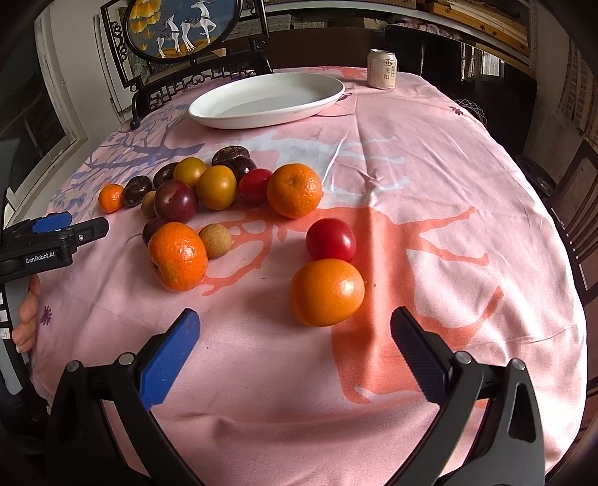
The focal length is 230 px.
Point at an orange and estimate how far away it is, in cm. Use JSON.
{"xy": [327, 289], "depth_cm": 10.8}
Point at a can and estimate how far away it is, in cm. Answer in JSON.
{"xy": [381, 61], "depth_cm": 33.5}
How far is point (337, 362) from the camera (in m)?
0.111
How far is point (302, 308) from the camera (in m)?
0.111
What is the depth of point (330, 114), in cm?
29.3
